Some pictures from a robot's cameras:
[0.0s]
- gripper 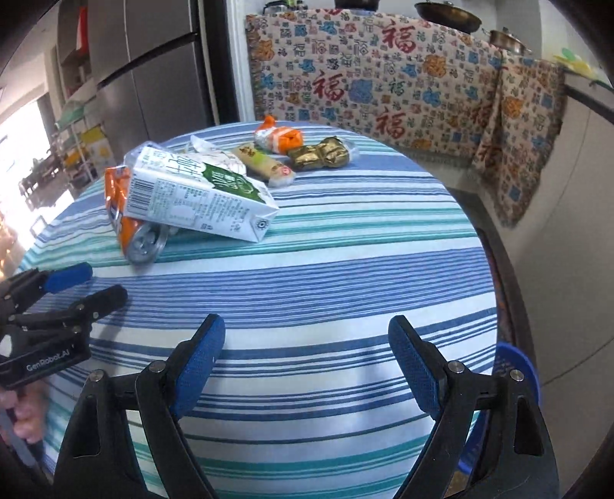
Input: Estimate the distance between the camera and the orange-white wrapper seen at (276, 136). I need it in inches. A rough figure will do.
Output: 12 inches
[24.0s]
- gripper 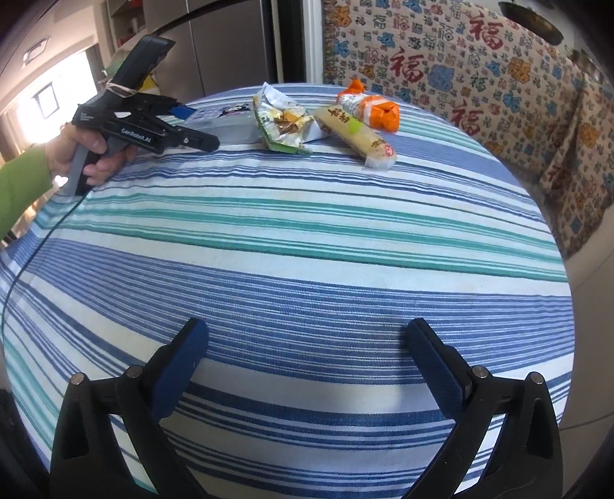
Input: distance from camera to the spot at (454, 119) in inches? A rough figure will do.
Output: 24 inches
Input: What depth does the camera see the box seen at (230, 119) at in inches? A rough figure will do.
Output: 8 inches
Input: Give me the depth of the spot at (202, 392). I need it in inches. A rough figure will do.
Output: 4 inches
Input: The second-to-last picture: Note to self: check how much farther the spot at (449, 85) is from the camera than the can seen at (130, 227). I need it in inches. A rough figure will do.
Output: 17 inches
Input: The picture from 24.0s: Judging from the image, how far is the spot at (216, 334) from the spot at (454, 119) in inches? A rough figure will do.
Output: 36 inches
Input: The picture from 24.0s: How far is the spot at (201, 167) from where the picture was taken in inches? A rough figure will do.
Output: 8 inches
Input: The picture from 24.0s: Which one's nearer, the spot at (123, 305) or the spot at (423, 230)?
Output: the spot at (123, 305)
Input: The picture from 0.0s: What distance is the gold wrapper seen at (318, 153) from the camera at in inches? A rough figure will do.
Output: 11 inches
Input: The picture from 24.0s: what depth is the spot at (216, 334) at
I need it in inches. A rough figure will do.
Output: 4 inches
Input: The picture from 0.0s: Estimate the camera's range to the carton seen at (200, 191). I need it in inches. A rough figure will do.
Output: 6 inches
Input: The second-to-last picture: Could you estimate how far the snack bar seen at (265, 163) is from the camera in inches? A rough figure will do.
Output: 10 inches
